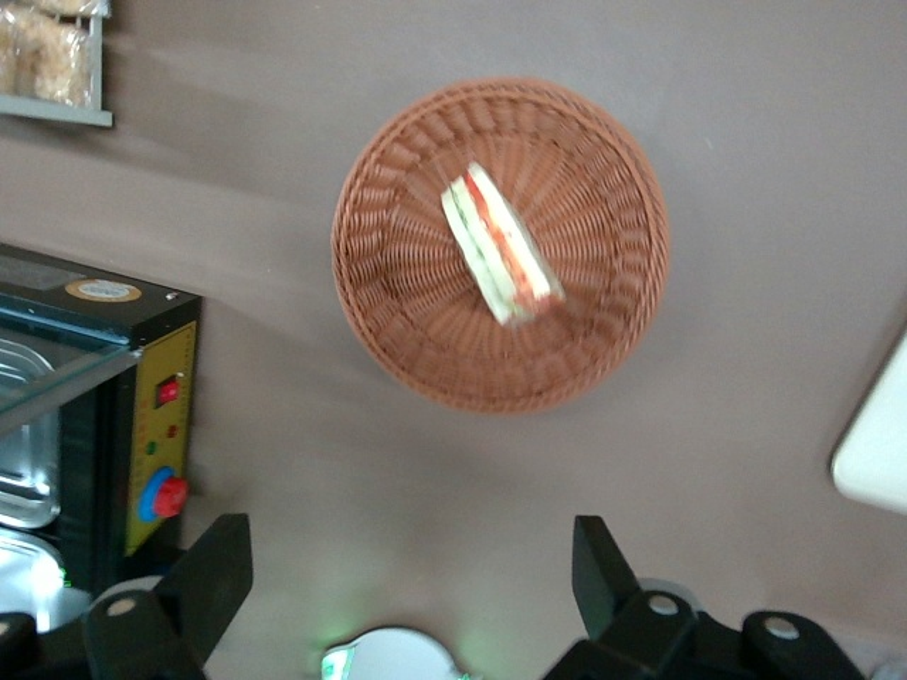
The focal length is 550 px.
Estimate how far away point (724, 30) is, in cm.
45.8
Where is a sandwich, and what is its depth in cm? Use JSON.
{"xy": [495, 250], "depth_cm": 43.9}
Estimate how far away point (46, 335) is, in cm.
45.4
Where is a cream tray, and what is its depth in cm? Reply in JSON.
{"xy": [875, 441], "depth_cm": 55.5}
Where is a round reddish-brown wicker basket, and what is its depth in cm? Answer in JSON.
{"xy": [398, 329], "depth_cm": 53.8}
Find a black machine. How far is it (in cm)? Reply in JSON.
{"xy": [87, 411], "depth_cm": 46.3}
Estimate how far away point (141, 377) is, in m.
0.482
